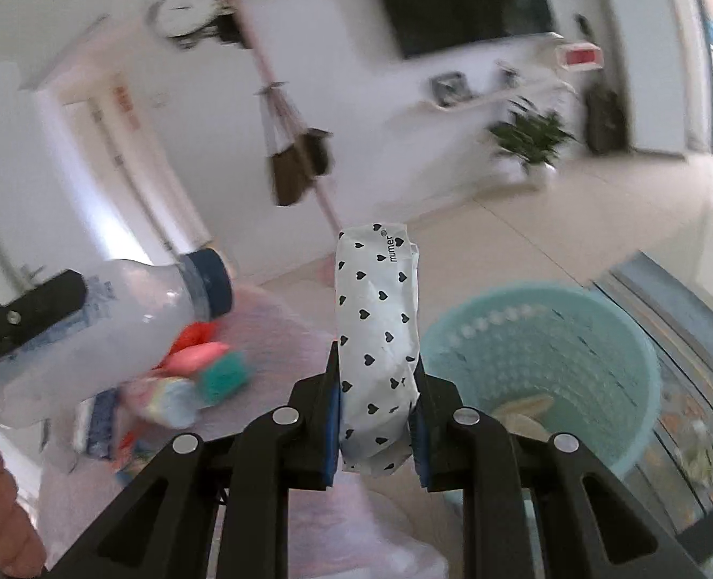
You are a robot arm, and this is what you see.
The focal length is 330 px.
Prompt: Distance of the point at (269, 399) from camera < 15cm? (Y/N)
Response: N

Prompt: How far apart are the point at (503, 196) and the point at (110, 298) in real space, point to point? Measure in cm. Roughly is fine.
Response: 198cm

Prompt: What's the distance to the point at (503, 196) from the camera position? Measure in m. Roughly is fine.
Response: 1.76m

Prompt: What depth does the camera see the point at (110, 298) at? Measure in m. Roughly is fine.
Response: 0.12m

